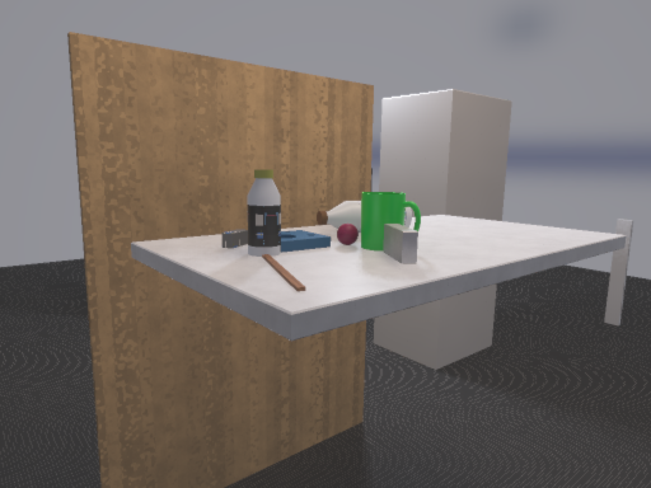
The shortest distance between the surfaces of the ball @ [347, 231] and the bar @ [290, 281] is 16 centimeters.
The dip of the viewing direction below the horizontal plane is 10°.
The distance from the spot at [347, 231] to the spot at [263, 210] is 17 centimeters.
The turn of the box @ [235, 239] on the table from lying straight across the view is 69°.
